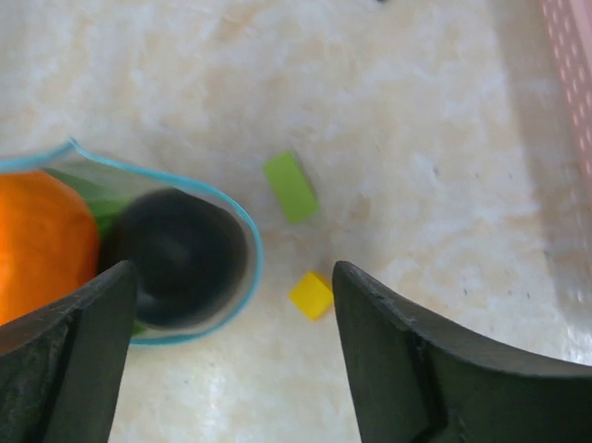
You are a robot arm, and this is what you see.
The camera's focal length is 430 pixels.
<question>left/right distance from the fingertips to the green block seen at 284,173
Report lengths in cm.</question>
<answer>Around 3.4 cm right.</answer>
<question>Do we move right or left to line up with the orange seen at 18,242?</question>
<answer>Looks like left.</answer>
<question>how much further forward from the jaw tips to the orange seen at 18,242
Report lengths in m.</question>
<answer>Close to 0.017 m.</answer>
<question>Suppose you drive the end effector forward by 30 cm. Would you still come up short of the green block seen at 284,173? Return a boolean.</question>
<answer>false</answer>
